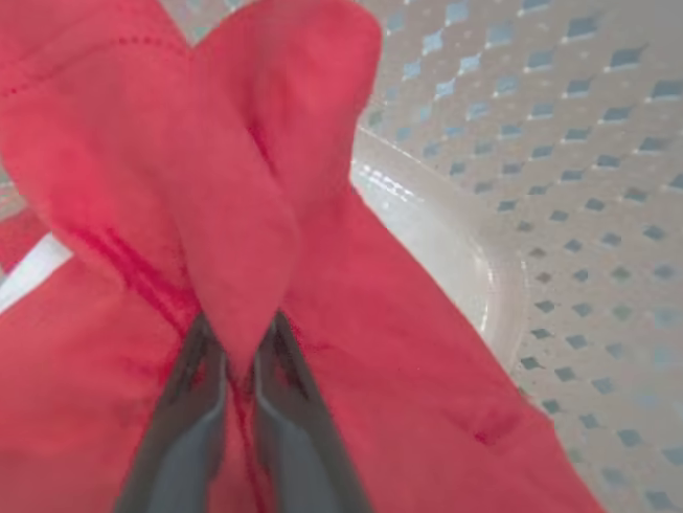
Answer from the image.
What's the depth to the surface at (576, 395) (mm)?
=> 169 millimeters
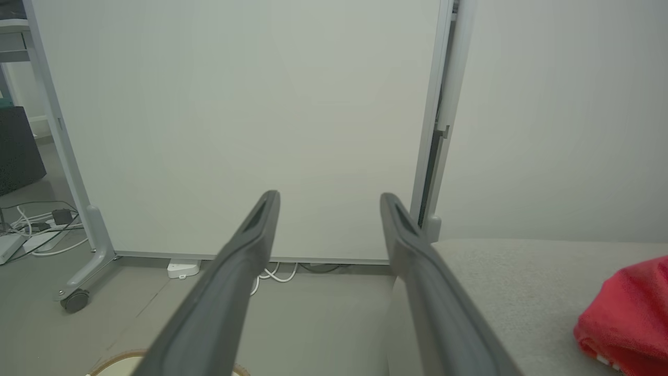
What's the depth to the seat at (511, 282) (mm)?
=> 337 millimeters
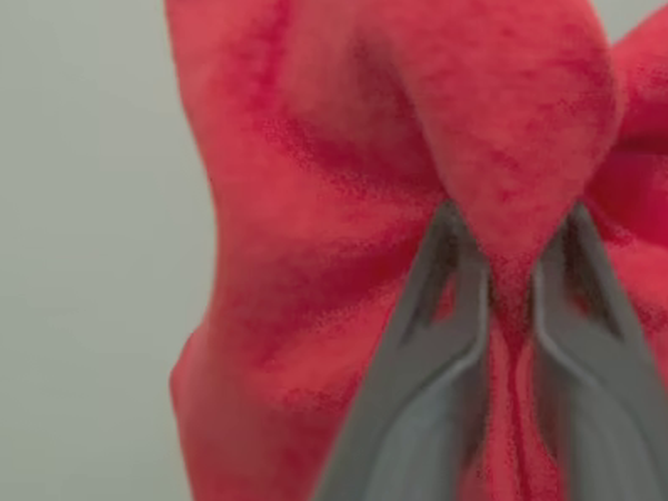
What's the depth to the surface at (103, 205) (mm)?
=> 606 millimeters
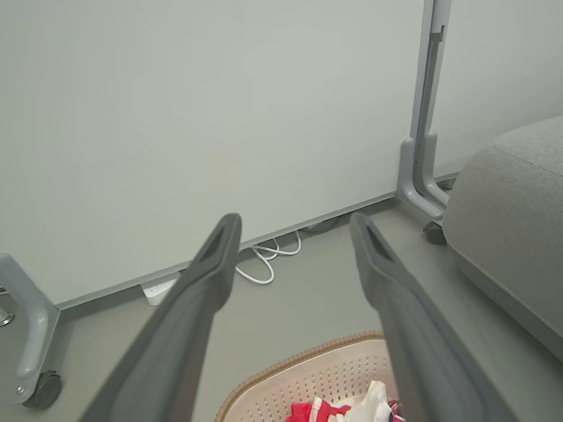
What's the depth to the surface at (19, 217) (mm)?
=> 553 millimeters
